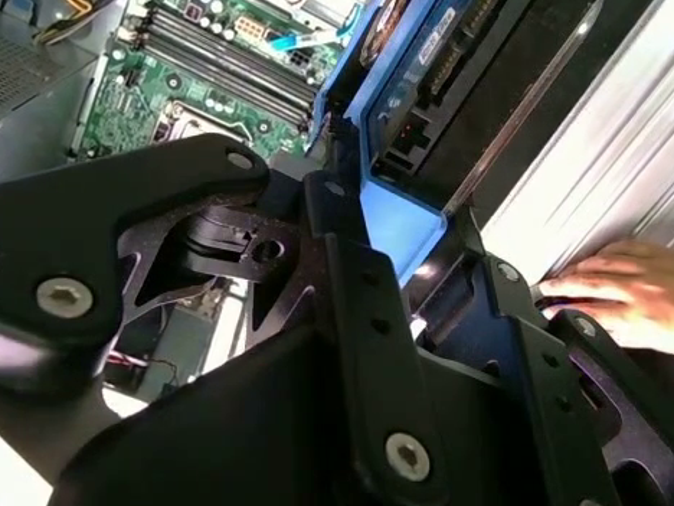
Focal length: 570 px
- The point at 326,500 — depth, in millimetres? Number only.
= 65
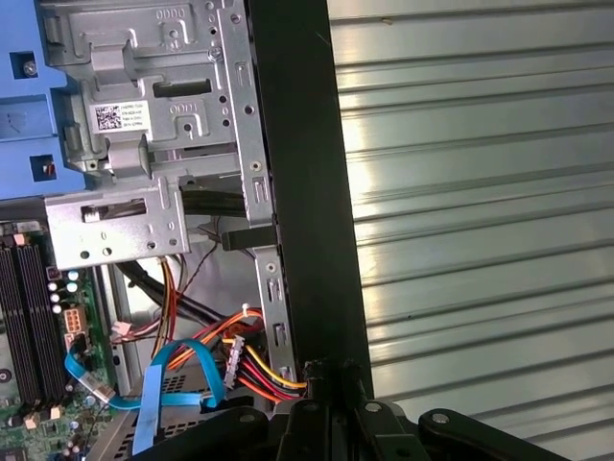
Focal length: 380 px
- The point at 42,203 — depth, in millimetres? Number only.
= 185
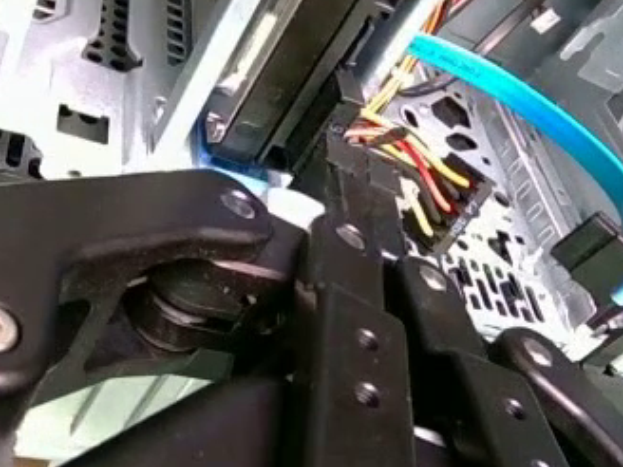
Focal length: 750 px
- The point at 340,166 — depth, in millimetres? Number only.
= 146
